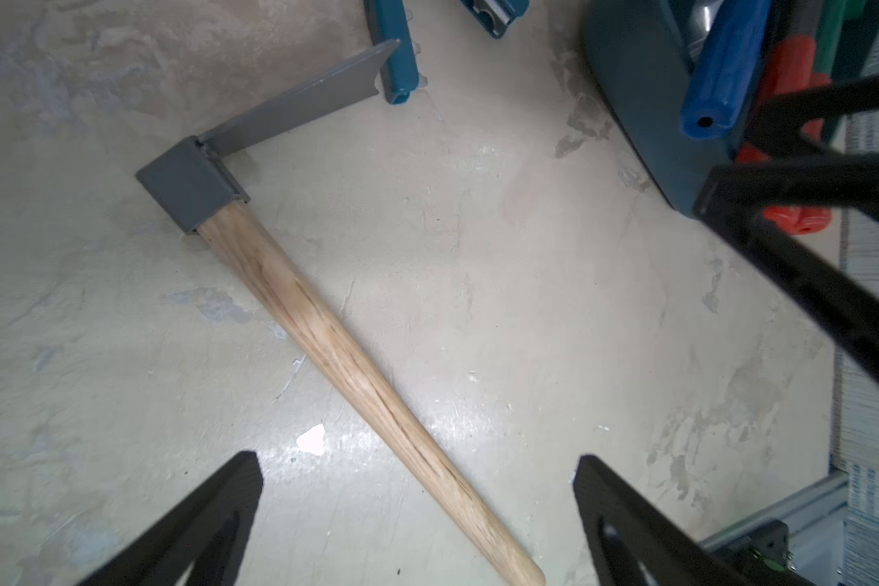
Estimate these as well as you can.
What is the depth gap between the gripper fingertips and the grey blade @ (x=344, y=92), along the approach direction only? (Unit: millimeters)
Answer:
136
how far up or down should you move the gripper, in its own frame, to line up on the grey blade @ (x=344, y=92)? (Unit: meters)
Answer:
0.095 up
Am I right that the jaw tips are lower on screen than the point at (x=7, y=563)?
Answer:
no
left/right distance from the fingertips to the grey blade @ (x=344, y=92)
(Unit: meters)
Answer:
0.042 left
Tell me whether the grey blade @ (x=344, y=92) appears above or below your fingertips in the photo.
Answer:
above
